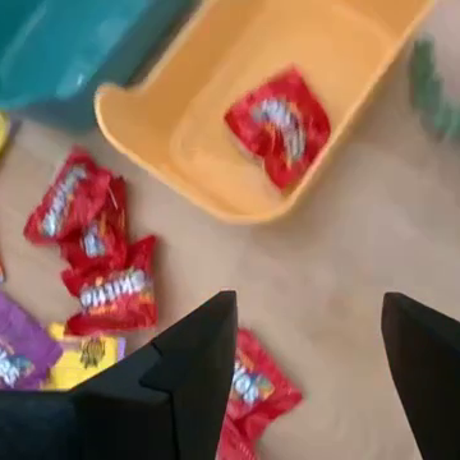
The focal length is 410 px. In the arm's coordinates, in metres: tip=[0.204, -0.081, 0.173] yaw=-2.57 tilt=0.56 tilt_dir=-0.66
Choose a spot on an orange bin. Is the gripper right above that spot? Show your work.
Orange bin: at (244, 77)
Where the gripper would land: (339, 303)
Offset right in the picture ≈ -0.069 m
Offset up in the picture ≈ 0.174 m
Picture right, in the arm's axes = (cos(yaw), sin(yaw)) = (cos(-2.57), sin(-2.57)) = (-0.841, -0.541)
Picture up, in the arm's axes = (-sin(yaw), cos(yaw)) = (0.541, -0.841)
Move = offset right · picture right + offset up · picture up = -0.069 · (-0.841, -0.541) + 0.174 · (0.541, -0.841) = (0.152, -0.109) m
Target = tip + move = (0.204, -0.081) + (0.152, -0.109) = (0.356, -0.190) m
Length of the move = √(0.152² + (-0.109)²) = 0.187 m
Lined up (within 0.02 m)? 0.187 ≥ 0.02, so no
